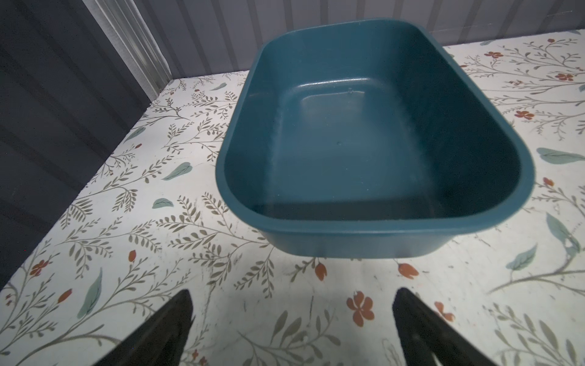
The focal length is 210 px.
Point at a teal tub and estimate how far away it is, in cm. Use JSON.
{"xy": [494, 123], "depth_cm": 11.4}
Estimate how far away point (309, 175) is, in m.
0.190
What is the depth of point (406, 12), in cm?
32.2
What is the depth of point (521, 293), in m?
0.120
